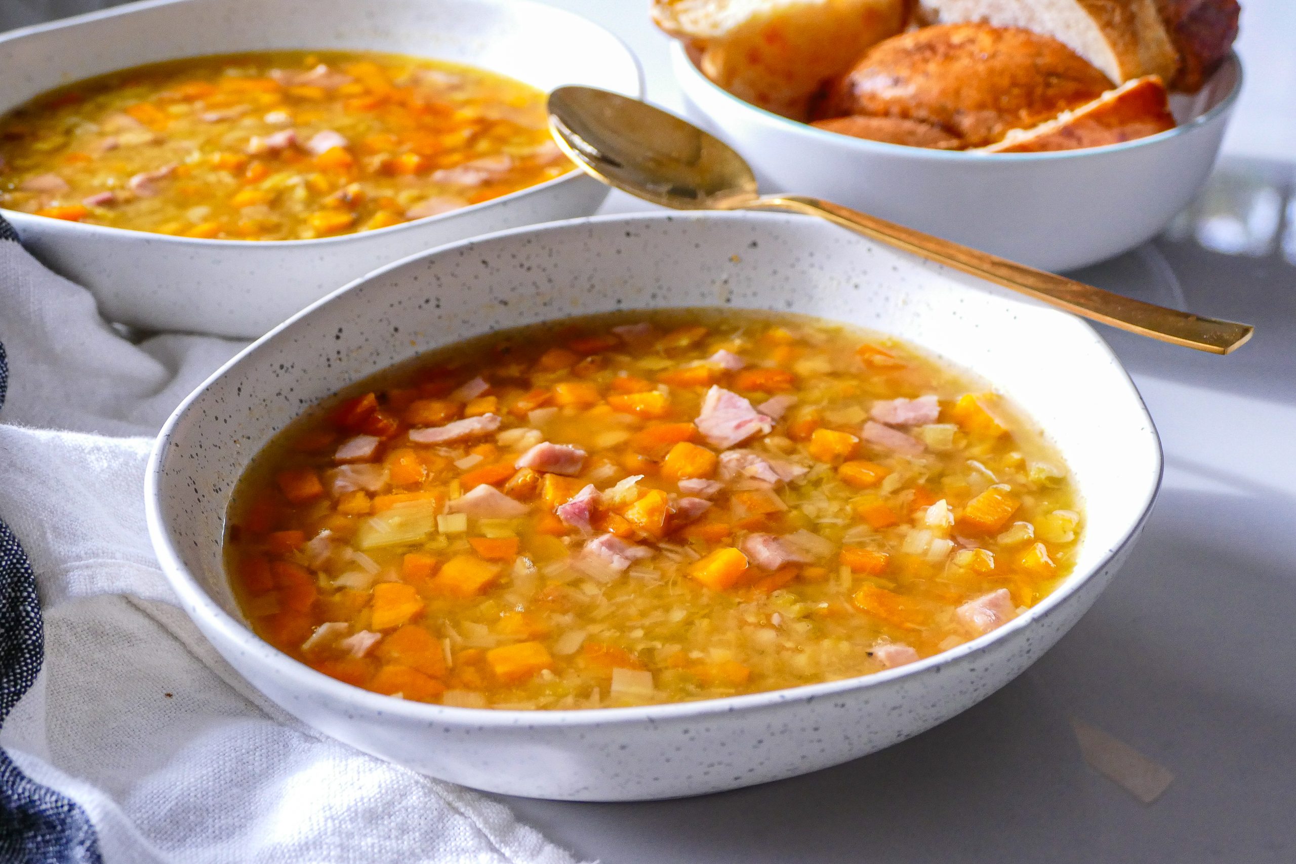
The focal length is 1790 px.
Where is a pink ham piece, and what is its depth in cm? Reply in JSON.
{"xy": [455, 430], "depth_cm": 40.5}
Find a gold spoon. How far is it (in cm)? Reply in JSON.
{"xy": [731, 186], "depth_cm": 47.1}
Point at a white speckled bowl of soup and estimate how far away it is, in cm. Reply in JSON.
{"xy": [652, 501], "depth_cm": 37.6}
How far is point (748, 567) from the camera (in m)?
0.36
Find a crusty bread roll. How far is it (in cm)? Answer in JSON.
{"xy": [967, 80], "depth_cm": 47.8}
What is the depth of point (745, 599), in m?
0.36
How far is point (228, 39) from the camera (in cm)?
62.3
